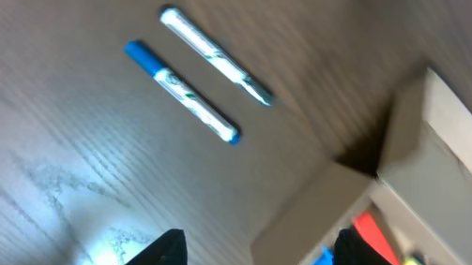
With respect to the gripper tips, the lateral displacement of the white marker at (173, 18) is 79mm left.
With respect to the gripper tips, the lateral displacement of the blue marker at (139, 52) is 111mm left.
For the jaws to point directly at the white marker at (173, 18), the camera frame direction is up.
